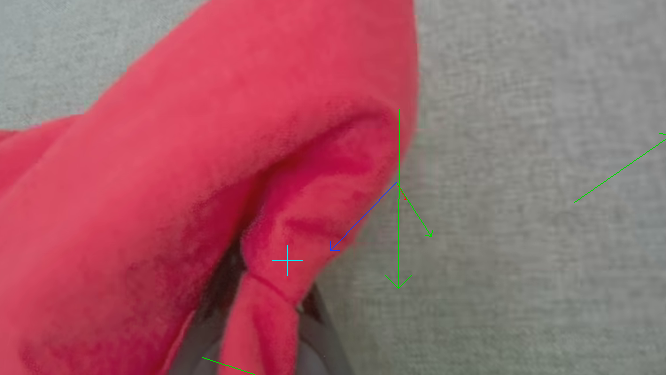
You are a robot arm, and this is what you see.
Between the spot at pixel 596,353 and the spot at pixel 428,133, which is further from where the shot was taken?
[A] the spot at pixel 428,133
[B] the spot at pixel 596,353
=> [A] the spot at pixel 428,133
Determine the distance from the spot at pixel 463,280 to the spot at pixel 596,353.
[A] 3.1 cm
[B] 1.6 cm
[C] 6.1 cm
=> [A] 3.1 cm
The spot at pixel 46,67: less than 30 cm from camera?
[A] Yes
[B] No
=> [A] Yes
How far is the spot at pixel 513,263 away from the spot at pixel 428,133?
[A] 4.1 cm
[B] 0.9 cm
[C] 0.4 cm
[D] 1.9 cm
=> [A] 4.1 cm
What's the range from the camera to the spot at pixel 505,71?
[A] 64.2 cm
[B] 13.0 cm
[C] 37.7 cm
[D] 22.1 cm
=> [B] 13.0 cm
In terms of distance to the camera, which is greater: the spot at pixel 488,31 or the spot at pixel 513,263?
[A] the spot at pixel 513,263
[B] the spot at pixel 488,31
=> [B] the spot at pixel 488,31
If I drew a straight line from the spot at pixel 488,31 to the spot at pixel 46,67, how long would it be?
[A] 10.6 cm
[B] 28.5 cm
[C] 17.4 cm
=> [C] 17.4 cm
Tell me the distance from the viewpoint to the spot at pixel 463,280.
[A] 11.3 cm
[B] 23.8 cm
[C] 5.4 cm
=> [A] 11.3 cm
